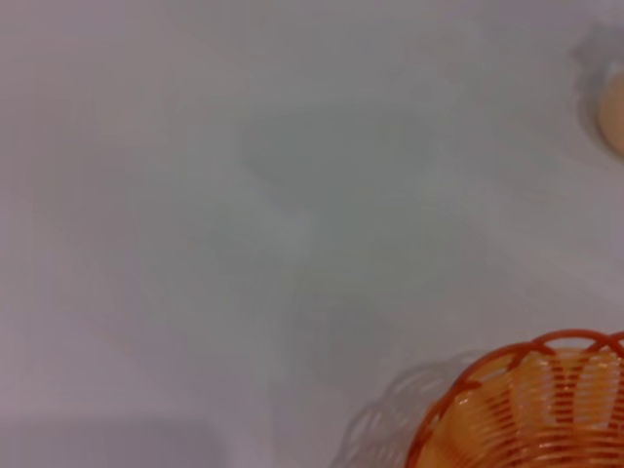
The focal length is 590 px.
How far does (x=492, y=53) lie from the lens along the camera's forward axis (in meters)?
0.36

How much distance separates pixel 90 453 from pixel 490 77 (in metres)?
0.29

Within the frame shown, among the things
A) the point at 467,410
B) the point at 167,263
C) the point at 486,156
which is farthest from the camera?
the point at 486,156

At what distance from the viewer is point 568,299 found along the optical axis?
28.9cm

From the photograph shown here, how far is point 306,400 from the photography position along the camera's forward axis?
24.3 cm

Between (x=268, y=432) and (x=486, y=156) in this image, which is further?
(x=486, y=156)

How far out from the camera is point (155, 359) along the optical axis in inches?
9.47

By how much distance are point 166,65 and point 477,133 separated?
172 mm

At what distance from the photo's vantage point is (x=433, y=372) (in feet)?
0.85

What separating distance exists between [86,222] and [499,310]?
0.19m

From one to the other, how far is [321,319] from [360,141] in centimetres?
10.3

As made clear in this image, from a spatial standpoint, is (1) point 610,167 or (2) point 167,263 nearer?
(2) point 167,263

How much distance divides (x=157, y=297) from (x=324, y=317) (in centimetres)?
7.2

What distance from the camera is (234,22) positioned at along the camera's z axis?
337 mm

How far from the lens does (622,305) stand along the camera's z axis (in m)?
0.29

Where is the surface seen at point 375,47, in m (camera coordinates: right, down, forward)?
(0.041, -0.111, 0.348)

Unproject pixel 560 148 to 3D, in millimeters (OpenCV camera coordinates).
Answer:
(142, -49, 335)

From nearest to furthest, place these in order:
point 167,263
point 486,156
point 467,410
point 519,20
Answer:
point 467,410, point 167,263, point 486,156, point 519,20

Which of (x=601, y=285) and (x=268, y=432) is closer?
(x=268, y=432)

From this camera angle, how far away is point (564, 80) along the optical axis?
0.36 metres

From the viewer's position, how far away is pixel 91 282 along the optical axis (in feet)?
0.82

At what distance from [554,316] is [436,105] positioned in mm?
130

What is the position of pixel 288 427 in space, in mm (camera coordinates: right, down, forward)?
(-7, 76, 237)
